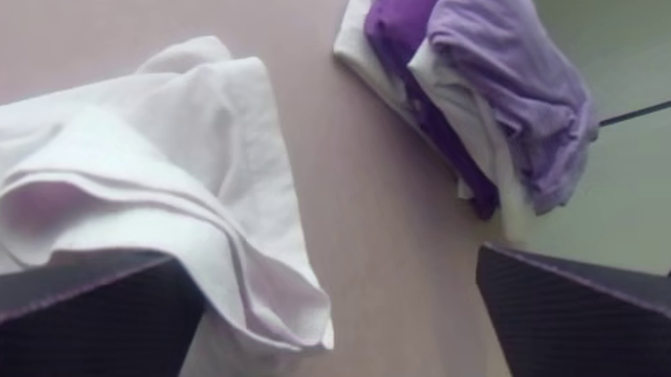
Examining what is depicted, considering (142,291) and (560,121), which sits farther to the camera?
(560,121)

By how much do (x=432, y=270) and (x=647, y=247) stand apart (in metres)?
1.487

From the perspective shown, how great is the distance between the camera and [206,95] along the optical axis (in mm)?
221

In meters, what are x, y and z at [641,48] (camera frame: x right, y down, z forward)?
(1.139, -0.491, 1.415)

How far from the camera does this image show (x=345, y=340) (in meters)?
0.365

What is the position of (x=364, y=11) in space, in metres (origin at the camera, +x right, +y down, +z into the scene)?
(0.027, -0.170, 0.429)

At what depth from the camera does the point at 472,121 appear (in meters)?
0.435

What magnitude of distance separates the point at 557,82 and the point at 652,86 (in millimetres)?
1360

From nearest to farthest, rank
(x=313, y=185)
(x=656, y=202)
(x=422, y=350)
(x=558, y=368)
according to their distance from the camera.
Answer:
(x=558, y=368) → (x=313, y=185) → (x=422, y=350) → (x=656, y=202)

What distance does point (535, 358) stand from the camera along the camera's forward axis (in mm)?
77

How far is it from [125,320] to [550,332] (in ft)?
0.241

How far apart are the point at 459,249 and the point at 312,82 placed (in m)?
0.265

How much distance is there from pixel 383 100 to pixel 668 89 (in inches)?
58.83

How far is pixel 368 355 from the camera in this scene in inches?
15.06

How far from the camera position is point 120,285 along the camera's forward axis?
0.073 metres

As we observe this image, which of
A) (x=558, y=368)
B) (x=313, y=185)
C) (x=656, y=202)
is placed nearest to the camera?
(x=558, y=368)

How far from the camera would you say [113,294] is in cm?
7.1

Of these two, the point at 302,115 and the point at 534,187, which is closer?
the point at 302,115

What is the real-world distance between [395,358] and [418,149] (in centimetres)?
22.1

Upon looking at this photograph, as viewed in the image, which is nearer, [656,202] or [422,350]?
[422,350]

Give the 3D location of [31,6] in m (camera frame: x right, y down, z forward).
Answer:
(-0.181, -0.102, 0.219)

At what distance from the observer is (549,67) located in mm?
436

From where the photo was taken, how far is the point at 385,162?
44.8 cm
